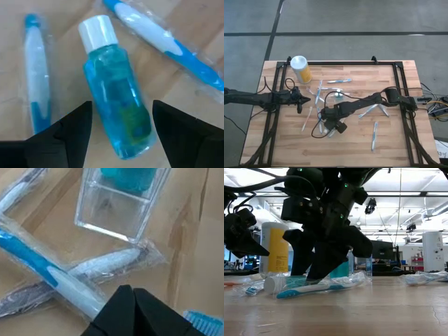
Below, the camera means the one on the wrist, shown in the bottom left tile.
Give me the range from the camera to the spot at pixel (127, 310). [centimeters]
8.6 cm
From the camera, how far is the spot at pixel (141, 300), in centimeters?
9.4 cm
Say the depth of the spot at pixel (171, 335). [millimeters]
70 mm
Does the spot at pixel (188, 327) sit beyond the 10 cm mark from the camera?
No
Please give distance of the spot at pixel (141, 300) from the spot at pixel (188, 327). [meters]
0.022 m
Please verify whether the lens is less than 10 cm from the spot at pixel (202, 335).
Yes
